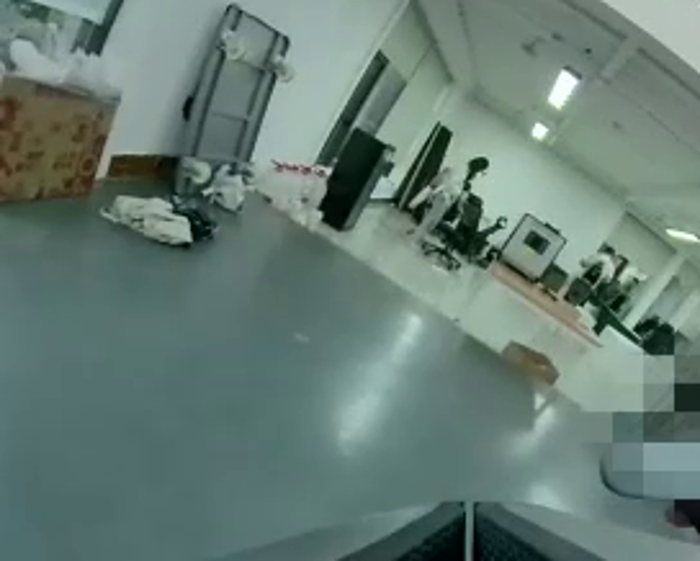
Operator: Is the spot at pixel <649, 253> nearer than 7.9 ft to the camera or not?
Robot: No
Operator: What is the distance between the camera and the spot at pixel <467, 474>?
Robot: From the viewpoint of this photo, the spot at pixel <467, 474> is 4.1 ft away.
Operator: What's the camera depth reading for the spot at pixel <258, 454>?
Robot: From the viewpoint of this photo, the spot at pixel <258, 454> is 3.4 ft away.
Operator: If I'm looking through this camera, how far away is the spot at pixel <369, 436>?
Robot: The distance between the lens and the spot at pixel <369, 436> is 4.2 ft.
Operator: Do you think the spot at pixel <351, 168> or the spot at pixel <196, 129> is closer to the camera?
Robot: Depth-wise, of the spot at pixel <351, 168> and the spot at pixel <196, 129>, the nearer is the spot at pixel <196, 129>.
